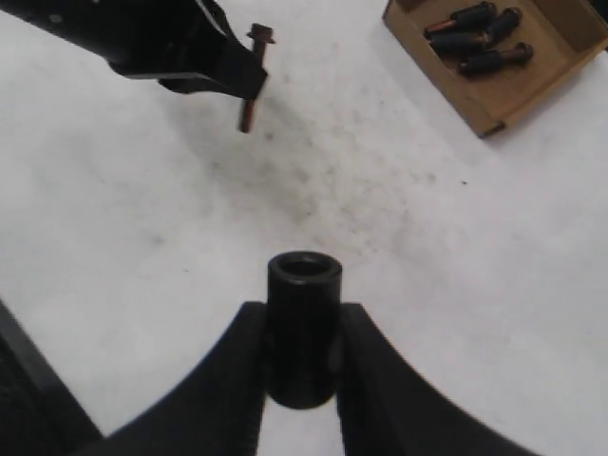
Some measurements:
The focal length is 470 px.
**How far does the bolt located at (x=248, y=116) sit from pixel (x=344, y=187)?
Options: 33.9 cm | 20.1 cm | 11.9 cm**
11.9 cm

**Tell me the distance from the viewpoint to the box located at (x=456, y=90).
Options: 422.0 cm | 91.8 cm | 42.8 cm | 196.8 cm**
42.8 cm

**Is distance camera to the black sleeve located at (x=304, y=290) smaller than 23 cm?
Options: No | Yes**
Yes

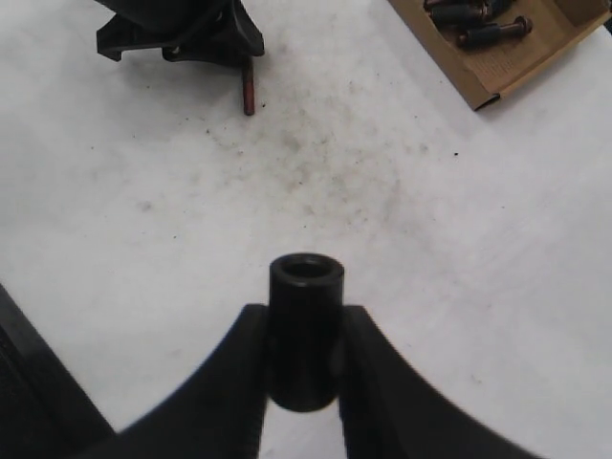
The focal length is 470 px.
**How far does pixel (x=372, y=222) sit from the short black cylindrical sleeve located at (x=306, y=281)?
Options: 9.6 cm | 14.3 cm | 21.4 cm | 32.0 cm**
32.0 cm

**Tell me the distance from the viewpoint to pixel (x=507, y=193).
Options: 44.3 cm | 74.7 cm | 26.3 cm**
44.3 cm

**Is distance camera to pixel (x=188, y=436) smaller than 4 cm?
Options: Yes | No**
No

